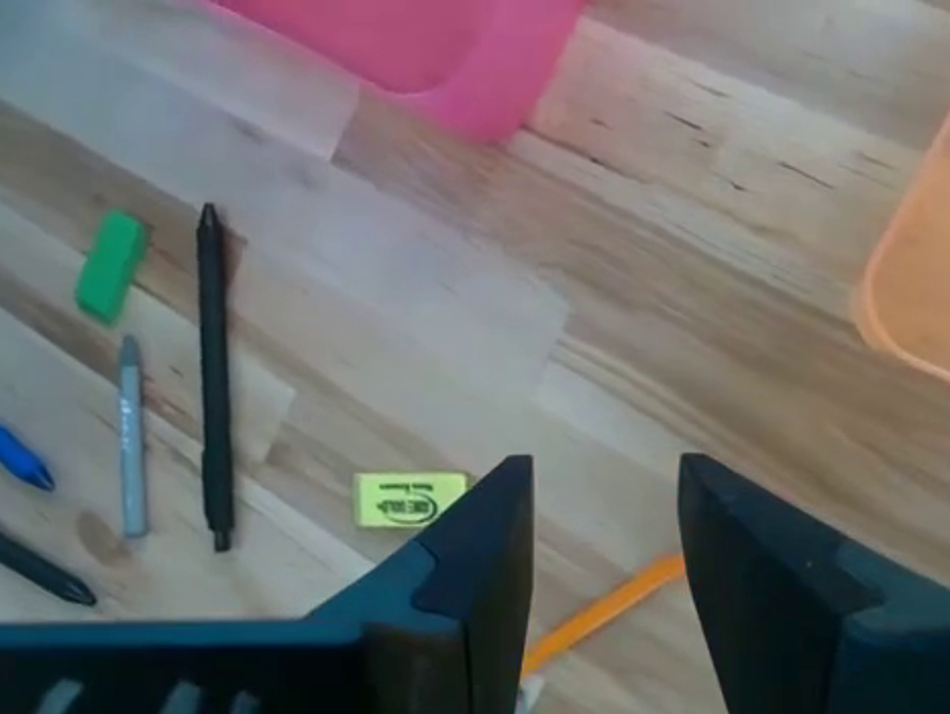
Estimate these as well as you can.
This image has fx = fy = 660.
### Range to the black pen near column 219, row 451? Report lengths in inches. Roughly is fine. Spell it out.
Eleven inches.

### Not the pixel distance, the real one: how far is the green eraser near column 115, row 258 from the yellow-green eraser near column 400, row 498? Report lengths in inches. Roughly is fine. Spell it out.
Seven inches.

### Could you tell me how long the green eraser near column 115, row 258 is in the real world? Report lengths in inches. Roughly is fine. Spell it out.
Two inches.

